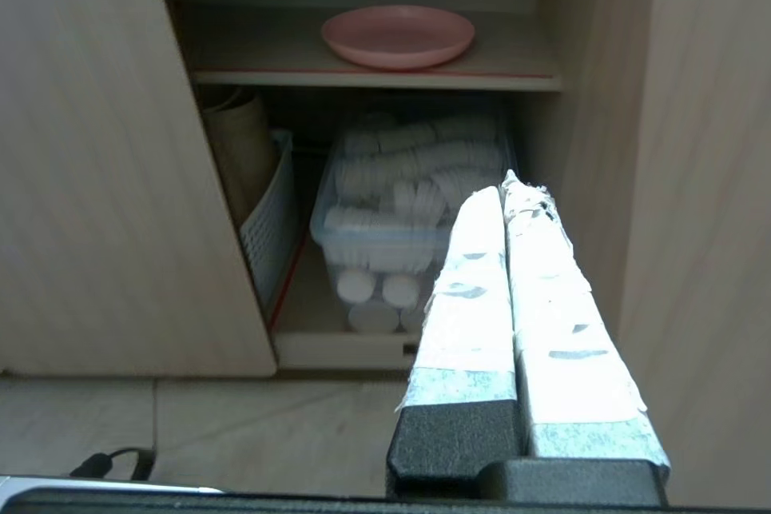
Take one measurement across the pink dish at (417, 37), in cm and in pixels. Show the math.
Physical span: about 19.2 cm
Opposite edges: (323, 37), (473, 37)
Apparent span = 473 - 323 = 150 px
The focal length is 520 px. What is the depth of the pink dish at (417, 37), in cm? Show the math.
Distance from the camera = focal length * physical span / apparent span = 520 * 19.2 / 150 = 66.6 cm
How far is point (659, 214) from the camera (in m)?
0.39
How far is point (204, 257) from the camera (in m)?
0.65
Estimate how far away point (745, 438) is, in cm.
30.5
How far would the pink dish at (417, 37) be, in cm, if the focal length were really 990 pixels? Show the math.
Distance from the camera = focal length * physical span / apparent span = 990 * 19.2 / 150 = 126.7 cm
